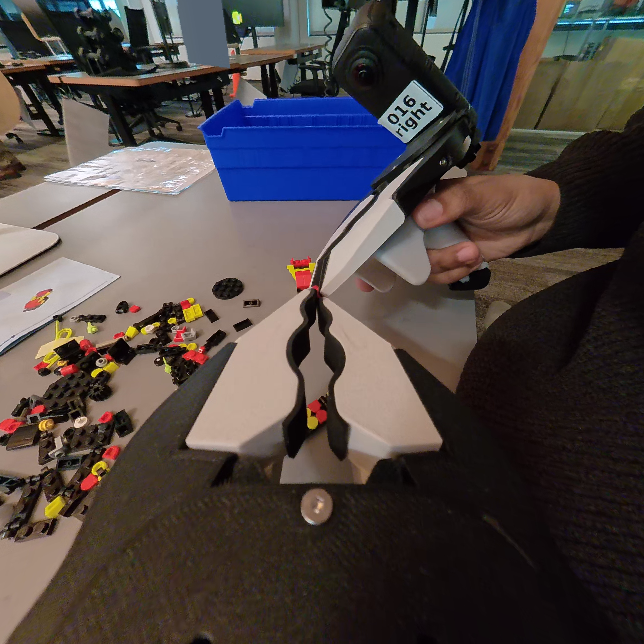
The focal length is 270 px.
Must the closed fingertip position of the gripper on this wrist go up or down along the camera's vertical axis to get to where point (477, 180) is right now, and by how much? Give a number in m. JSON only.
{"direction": "up", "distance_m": 0.078}

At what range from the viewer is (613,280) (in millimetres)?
170

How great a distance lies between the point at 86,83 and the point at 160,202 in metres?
2.209

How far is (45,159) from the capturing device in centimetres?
283.0

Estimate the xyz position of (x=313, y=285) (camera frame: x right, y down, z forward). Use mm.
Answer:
(-5, -22, 165)

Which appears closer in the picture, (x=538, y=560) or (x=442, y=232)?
(x=538, y=560)

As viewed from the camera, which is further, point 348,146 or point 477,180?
point 348,146

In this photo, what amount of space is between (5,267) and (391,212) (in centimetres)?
44.7

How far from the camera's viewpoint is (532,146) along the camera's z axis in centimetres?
282.9

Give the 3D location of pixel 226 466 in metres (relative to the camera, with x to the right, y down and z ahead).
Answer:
(-0.021, 0.032, 0.060)

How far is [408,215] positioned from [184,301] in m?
0.222

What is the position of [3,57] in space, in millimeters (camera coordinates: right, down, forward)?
(-4610, -3819, 3907)

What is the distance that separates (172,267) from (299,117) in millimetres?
391

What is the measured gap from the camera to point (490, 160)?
7.252 ft

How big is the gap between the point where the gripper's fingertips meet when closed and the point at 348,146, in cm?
31.5

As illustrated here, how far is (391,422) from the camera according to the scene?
0.229 feet

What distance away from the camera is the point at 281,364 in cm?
8.8

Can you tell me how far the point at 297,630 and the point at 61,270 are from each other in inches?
16.79

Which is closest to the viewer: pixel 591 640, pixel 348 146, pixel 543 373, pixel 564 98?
pixel 591 640

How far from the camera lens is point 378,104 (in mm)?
199

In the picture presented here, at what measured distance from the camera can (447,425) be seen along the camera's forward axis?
69mm

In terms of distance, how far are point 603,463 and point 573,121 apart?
4.774 metres

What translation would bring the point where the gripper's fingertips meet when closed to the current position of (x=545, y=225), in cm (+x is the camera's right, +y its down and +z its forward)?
(17.9, -6.3, 6.4)

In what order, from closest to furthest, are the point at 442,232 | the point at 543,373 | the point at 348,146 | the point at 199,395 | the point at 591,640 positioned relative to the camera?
the point at 591,640 < the point at 199,395 < the point at 543,373 < the point at 442,232 < the point at 348,146

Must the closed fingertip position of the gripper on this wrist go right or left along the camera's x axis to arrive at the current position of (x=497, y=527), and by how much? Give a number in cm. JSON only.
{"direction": "right", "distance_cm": 3.3}

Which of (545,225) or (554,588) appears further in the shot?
(545,225)

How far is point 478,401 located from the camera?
6.71 inches
